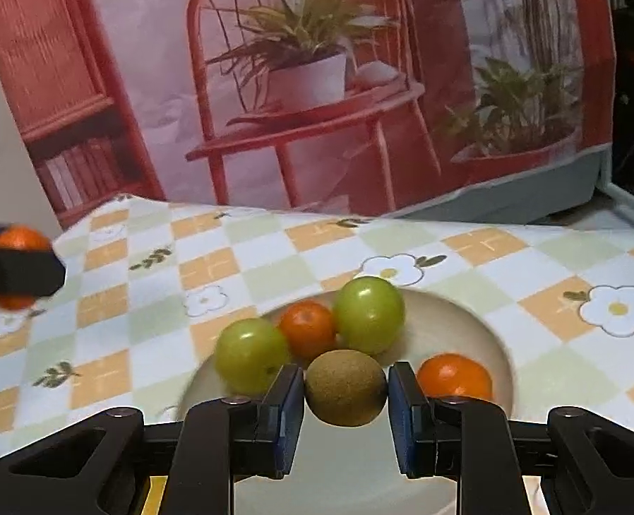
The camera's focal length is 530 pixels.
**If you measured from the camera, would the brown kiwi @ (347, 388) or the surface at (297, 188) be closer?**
The brown kiwi @ (347, 388) is nearer the lens.

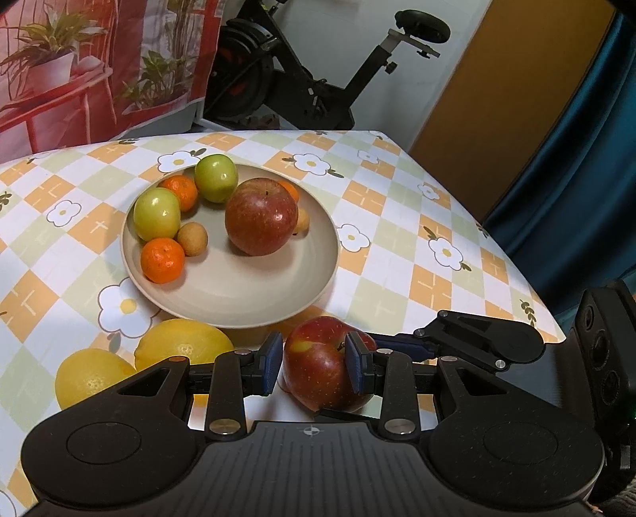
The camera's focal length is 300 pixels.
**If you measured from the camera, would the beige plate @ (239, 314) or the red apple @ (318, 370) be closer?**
The red apple is nearer the lens.

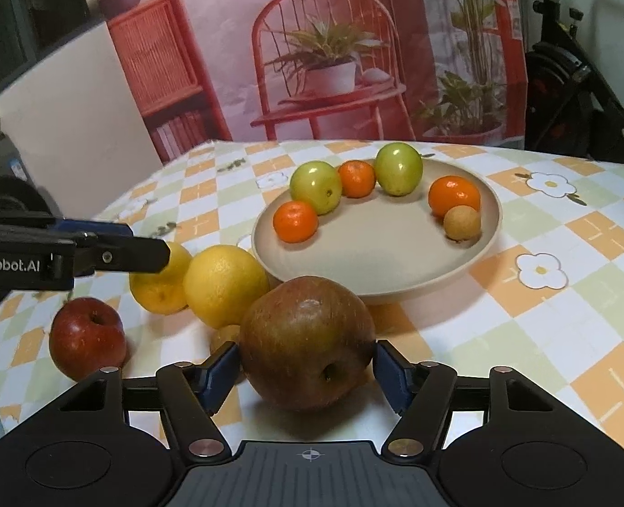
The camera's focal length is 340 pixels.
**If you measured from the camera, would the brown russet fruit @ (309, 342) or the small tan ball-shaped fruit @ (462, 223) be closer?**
The brown russet fruit is nearer the lens.

